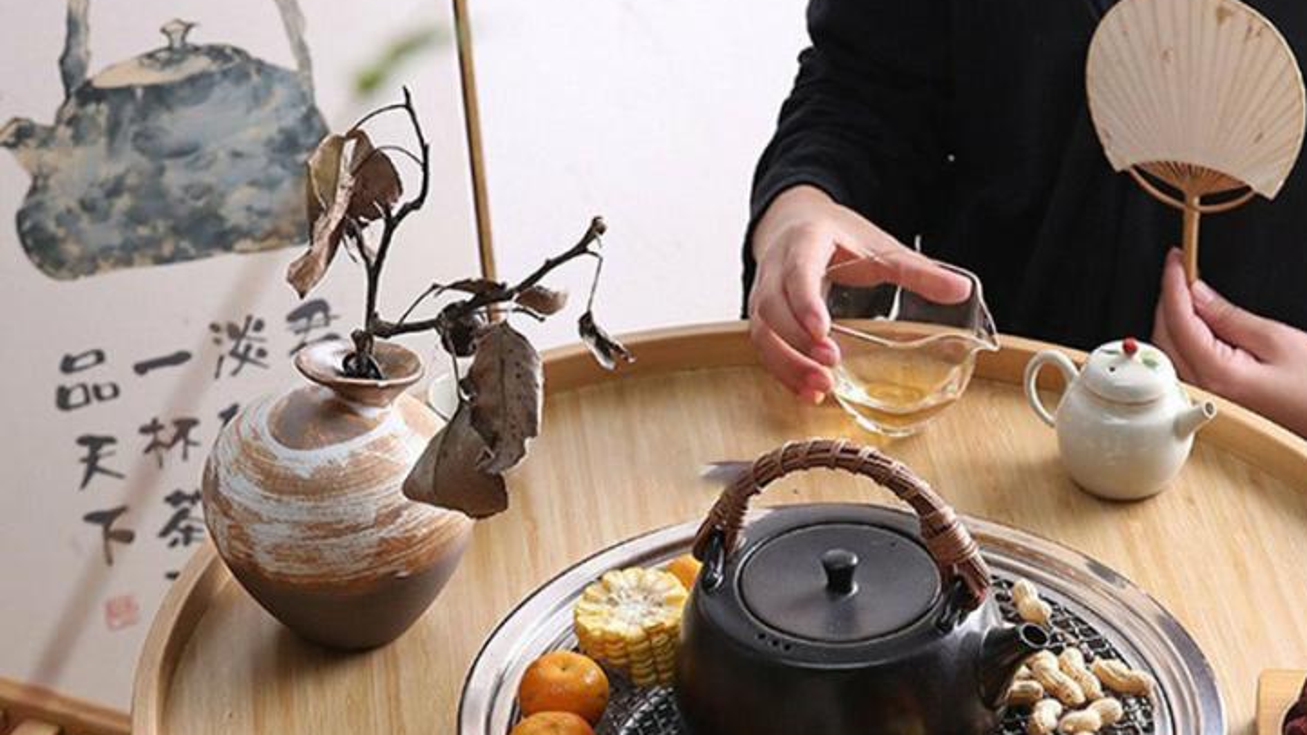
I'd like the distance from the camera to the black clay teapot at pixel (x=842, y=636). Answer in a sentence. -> From the lens, the black clay teapot at pixel (x=842, y=636) is about 158.4cm away.
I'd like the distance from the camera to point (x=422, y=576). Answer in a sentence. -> From the lens, point (x=422, y=576) is about 168.3cm away.
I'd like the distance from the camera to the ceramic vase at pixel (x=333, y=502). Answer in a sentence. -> From the lens, the ceramic vase at pixel (x=333, y=502) is about 163.9cm away.
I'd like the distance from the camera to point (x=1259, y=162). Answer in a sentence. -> From the lens, point (x=1259, y=162) is about 181.2cm away.
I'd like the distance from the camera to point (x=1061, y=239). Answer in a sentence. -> From the lens, point (x=1061, y=239) is about 198.9cm away.
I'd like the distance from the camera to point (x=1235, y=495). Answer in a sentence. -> From the lens, point (x=1235, y=495) is about 185.0cm away.
